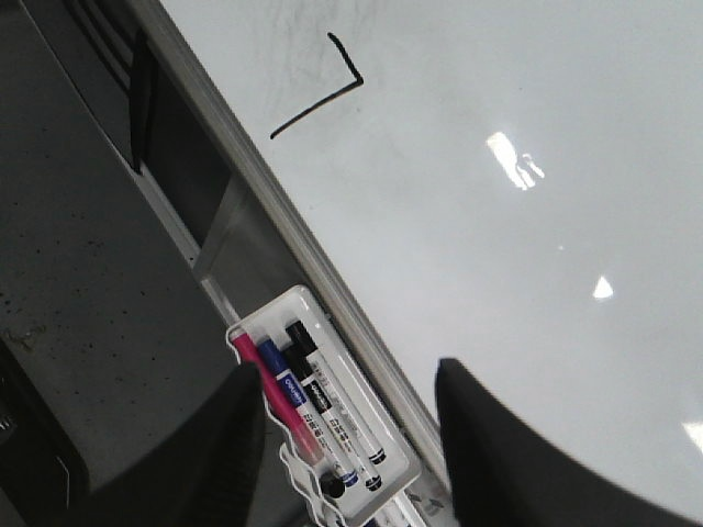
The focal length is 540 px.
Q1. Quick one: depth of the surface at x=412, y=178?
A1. 30.8 centimeters from the camera.

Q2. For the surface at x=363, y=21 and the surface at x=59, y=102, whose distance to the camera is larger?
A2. The surface at x=59, y=102.

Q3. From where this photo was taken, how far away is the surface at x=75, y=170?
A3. Around 111.0 centimeters.

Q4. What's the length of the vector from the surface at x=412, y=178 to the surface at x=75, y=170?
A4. Straight line: 101.4 centimeters.

